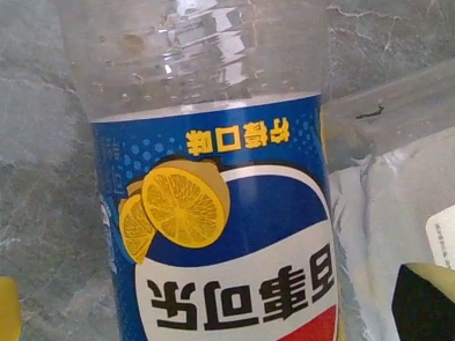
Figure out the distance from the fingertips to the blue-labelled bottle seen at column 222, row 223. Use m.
The gap is 0.016 meters.
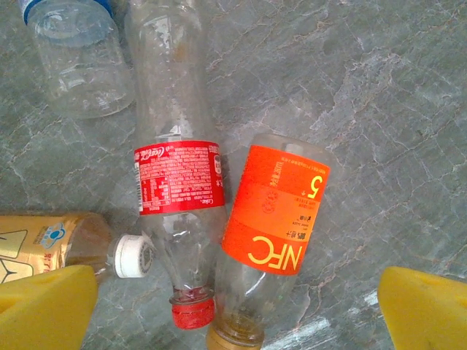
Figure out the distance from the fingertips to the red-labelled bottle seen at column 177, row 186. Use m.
The gap is 0.100 meters.
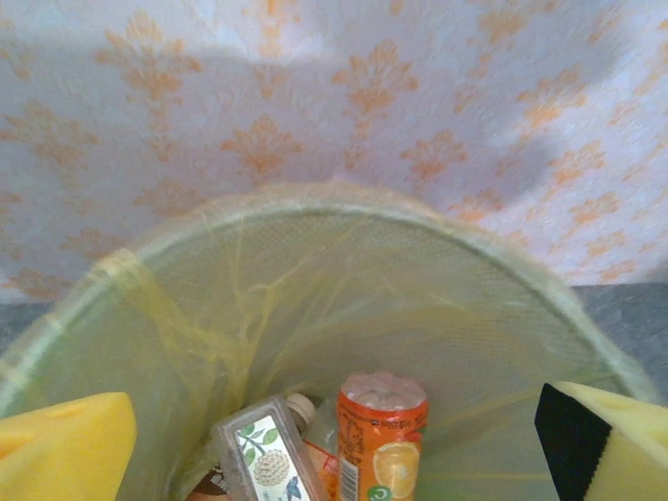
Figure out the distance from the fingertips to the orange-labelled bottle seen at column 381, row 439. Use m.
The gap is 0.198 meters.
